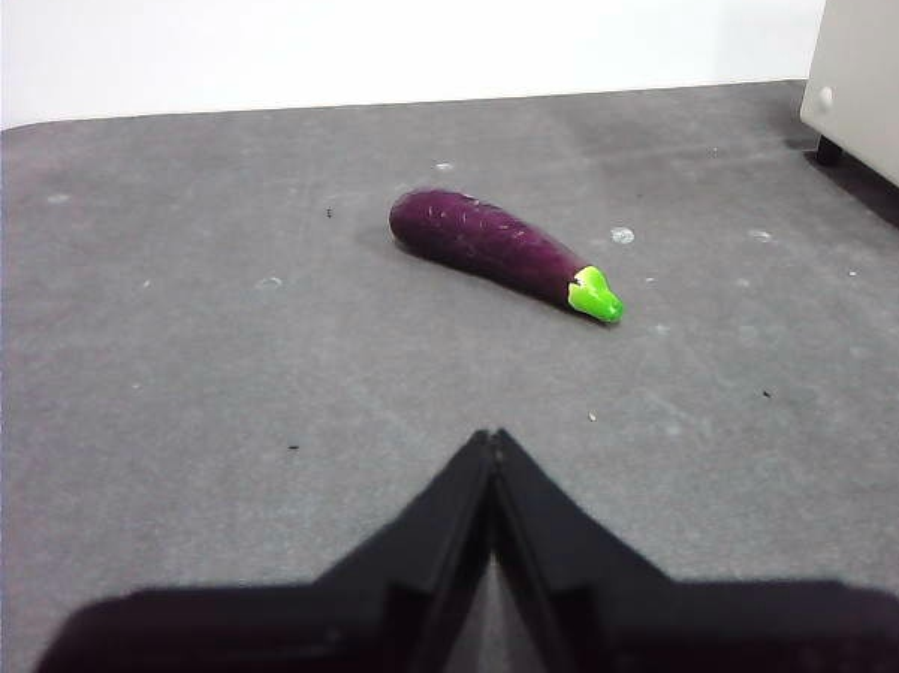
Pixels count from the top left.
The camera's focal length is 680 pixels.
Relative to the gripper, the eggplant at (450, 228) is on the left.
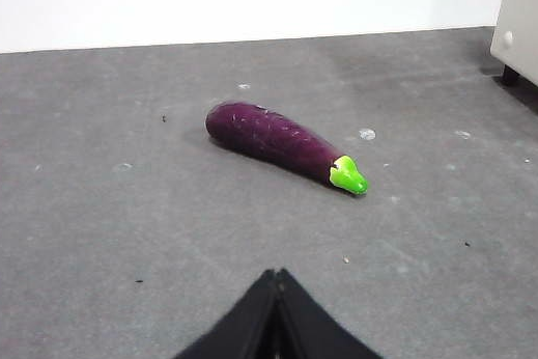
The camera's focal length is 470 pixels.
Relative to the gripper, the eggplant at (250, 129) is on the left.
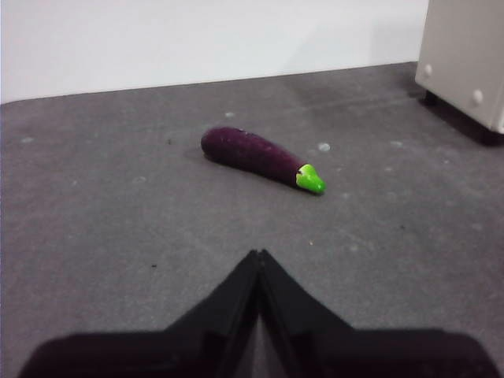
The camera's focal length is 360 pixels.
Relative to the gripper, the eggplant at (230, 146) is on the left.
